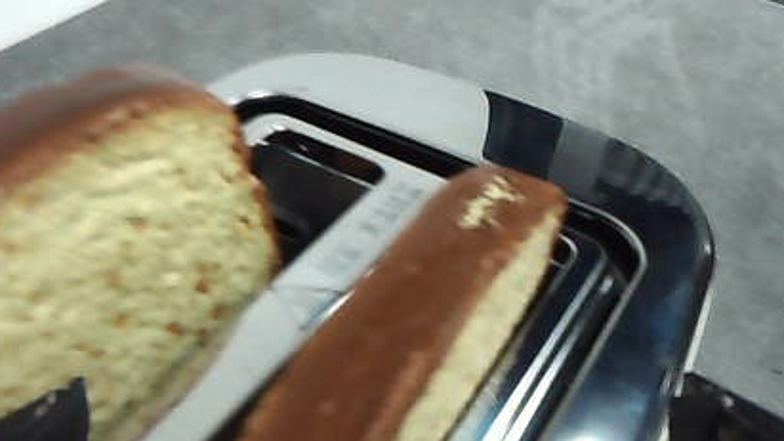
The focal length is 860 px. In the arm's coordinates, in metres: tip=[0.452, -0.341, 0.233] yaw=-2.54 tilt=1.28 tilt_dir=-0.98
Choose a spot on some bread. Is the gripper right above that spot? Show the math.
Bread: at (88, 237)
Going straight down, the gripper lands at: (383, 405)
Error right in the picture ≈ -0.057 m
Error up in the picture ≈ 0.043 m
Picture right, in the arm's axes = (cos(yaw), sin(yaw)) = (cos(-2.54), sin(-2.54)) = (-0.824, -0.566)
Picture up, in the arm's axes = (-sin(yaw), cos(yaw)) = (0.566, -0.824)
Move = error right × picture right + error up × picture up = -0.057 × (-0.824, -0.566) + 0.043 × (0.566, -0.824) = (0.071, -0.003) m
Target = tip + move = (0.452, -0.341) + (0.071, -0.003) = (0.523, -0.344) m
Distance to move = √(0.071² + (-0.003)²) = 0.071 m
Lined up (within 0.02 m)? 0.071 ≥ 0.02, so no
